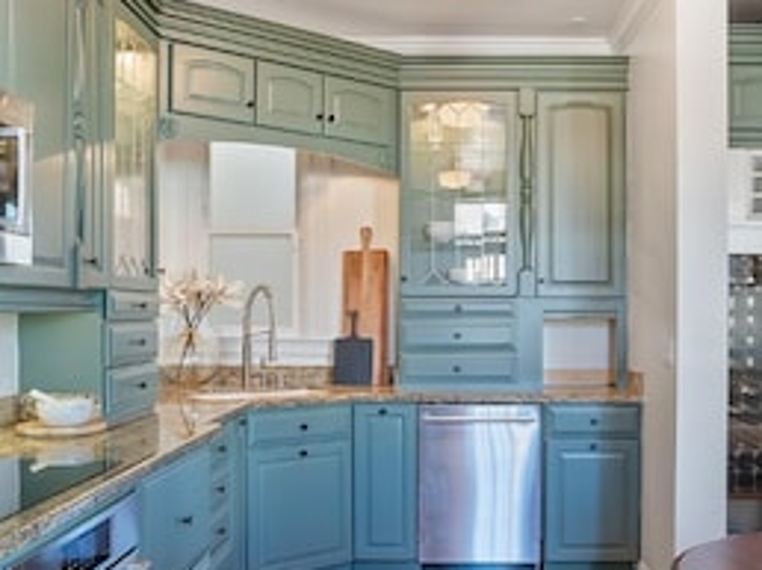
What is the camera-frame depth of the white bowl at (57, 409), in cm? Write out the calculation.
Opposite edges: (23, 407), (100, 413)
Actual size across the view ≈ 23.2 cm
Size in pixels = √((100 - 23)² + (413 - 407)²) = 77 px
Focal length ≈ 920 px
Distance from the camera = focal length × actual size / size in pixels = 920 × 23.2 / 77 = 277.2 cm
